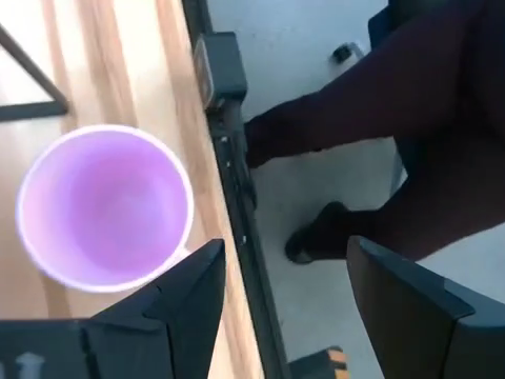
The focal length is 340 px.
(1) Is the breadth of the purple mug smaller than 4 cm? True or false?
Solution: False.
(2) Estimate depth: the purple mug. Measure in cm. Just the number.
Solution: 25.1
